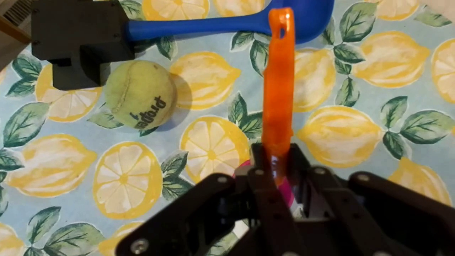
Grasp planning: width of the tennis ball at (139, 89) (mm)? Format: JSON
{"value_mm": 62}
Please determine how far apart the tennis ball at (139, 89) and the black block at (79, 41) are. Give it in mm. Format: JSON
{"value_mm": 90}
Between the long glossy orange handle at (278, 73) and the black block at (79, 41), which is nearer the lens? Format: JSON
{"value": "long glossy orange handle"}
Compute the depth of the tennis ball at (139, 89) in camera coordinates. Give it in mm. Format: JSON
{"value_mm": 223}
